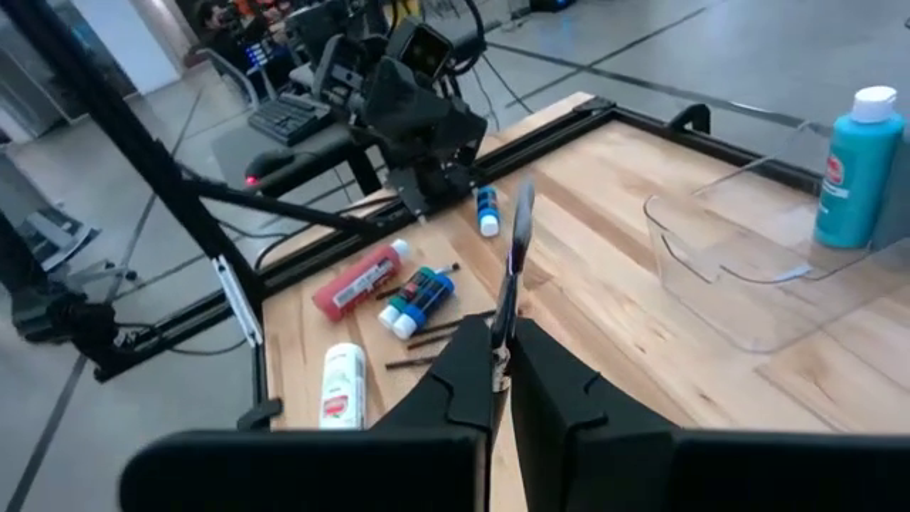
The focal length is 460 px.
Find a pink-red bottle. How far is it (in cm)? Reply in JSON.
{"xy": [339, 296], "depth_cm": 66.2}
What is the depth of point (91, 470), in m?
1.839
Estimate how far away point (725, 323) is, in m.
0.475
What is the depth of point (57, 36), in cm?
53.2
